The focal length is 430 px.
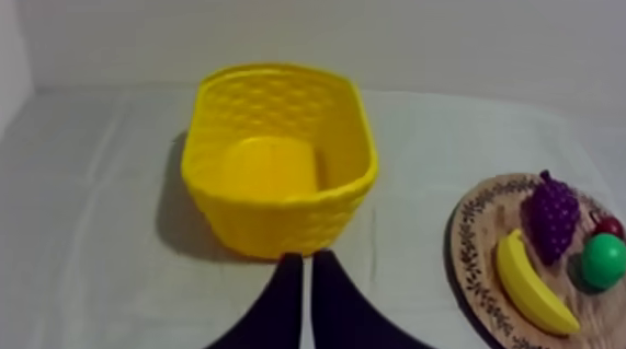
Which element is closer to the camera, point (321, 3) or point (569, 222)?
point (569, 222)

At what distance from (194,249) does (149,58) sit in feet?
1.18

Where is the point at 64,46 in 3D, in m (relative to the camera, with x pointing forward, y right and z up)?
(0.603, -0.419, 0.218)

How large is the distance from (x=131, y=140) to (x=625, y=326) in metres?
0.72

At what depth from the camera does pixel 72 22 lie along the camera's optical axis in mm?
579

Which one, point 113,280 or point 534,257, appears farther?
point 534,257

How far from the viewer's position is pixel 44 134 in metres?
0.56

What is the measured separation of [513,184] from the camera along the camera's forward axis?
1.866ft

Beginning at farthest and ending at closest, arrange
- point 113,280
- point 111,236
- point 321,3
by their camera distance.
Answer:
1. point 321,3
2. point 111,236
3. point 113,280

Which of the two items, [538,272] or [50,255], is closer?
[50,255]

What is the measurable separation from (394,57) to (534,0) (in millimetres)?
278

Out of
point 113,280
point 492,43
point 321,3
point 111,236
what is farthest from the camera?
point 492,43

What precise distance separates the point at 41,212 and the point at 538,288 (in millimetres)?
603

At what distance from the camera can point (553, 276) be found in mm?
462

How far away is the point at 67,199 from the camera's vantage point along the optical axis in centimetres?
48.3

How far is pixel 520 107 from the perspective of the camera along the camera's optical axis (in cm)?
74.5

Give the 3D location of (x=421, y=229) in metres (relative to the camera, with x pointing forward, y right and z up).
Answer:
(0.511, 0.134, -0.068)

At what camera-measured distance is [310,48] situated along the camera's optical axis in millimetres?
666

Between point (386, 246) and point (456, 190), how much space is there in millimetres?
150

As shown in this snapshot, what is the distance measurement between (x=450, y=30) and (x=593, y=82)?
365 millimetres

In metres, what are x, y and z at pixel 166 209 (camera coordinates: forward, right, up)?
(0.492, -0.178, -0.042)

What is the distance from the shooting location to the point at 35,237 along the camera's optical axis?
1.424 ft

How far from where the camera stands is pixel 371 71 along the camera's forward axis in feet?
2.31
